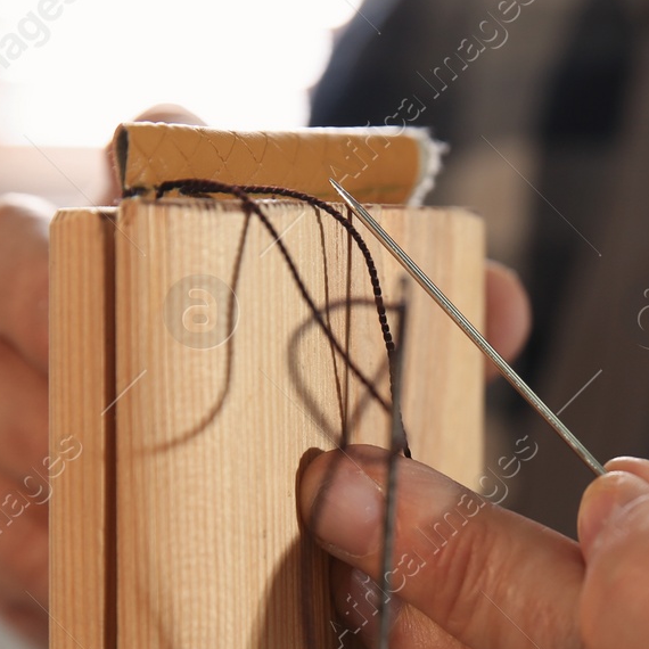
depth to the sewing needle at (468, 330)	7.7 inches.
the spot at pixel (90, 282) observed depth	7.0 inches.
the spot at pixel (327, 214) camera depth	7.8 inches.
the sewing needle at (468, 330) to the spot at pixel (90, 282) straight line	1.7 inches.
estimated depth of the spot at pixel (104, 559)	7.2 inches.
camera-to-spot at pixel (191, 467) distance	7.0 inches.
